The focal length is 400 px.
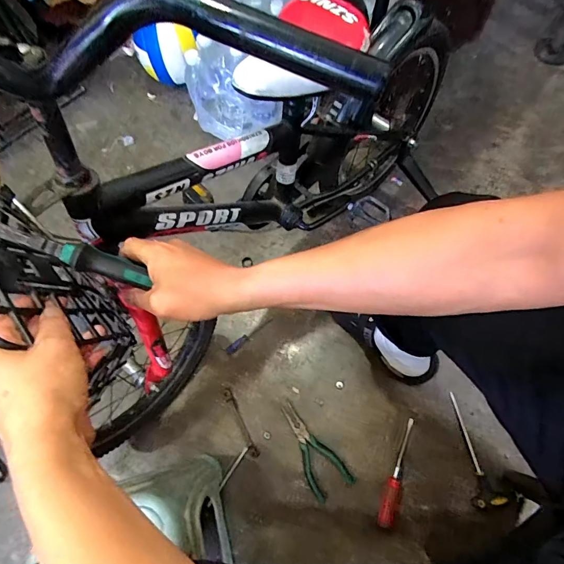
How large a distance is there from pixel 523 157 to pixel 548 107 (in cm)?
20.1

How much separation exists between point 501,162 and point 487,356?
2.670 ft

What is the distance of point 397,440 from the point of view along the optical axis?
0.774m

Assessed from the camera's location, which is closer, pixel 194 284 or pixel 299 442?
pixel 194 284

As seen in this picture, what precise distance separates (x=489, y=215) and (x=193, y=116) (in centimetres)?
102.9

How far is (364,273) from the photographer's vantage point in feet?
1.082

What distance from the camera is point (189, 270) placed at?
0.367 meters

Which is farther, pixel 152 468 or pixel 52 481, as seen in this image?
pixel 152 468

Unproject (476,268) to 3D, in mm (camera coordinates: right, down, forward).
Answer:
(145, -10, 297)

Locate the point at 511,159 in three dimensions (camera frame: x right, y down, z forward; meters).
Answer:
(0.588, -0.314, 1.025)

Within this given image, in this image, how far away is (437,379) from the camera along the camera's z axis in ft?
2.692

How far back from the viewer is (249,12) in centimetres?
21.3

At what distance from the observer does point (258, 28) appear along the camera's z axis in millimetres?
212

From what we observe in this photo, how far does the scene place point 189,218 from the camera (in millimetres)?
533

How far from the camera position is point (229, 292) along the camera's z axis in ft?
1.192

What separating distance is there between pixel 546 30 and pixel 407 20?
856 mm

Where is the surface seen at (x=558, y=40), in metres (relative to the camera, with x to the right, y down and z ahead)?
(0.772, -0.676, 1.123)

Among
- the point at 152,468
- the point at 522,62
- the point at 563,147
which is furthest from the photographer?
the point at 522,62

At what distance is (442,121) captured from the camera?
1.052 meters

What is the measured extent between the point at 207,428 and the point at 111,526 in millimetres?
602

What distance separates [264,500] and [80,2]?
1.347 metres

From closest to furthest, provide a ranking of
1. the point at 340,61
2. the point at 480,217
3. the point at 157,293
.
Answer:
the point at 340,61 → the point at 480,217 → the point at 157,293
